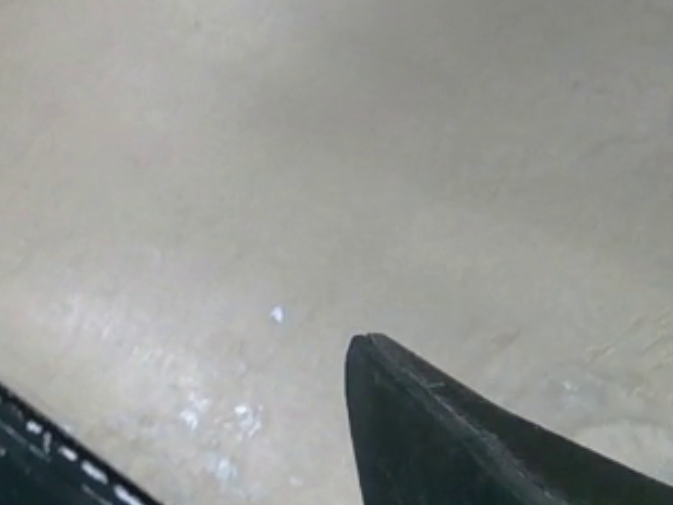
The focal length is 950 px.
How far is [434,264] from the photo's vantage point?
14.74 inches

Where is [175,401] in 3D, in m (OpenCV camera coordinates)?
(-0.069, 0.064, 0.399)

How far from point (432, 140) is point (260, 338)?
0.339 ft

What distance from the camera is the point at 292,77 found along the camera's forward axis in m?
0.390

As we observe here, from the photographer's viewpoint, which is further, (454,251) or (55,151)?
(55,151)

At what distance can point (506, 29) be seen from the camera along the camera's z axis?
370 millimetres

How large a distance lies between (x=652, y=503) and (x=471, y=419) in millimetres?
25

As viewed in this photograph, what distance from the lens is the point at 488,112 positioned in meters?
0.371

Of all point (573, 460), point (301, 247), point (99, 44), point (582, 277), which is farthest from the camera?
point (99, 44)

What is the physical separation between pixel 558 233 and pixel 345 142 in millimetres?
86

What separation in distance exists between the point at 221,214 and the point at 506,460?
30.7 centimetres

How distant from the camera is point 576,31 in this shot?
36.4 centimetres

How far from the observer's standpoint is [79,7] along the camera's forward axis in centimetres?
41.5

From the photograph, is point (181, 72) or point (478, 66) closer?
point (478, 66)

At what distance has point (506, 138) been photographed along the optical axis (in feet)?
1.211

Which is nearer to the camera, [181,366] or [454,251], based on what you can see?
[454,251]

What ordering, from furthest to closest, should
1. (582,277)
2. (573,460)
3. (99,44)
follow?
1. (99,44)
2. (582,277)
3. (573,460)

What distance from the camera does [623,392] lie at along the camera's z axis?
357mm

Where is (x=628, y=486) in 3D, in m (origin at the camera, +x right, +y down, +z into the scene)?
(0.026, 0.022, 0.094)

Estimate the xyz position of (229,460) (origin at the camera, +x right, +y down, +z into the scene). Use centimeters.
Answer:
(-4.5, 8.6, 39.2)

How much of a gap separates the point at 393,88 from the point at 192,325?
12.6 cm

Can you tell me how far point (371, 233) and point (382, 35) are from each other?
7.7 cm

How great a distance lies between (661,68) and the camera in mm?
358
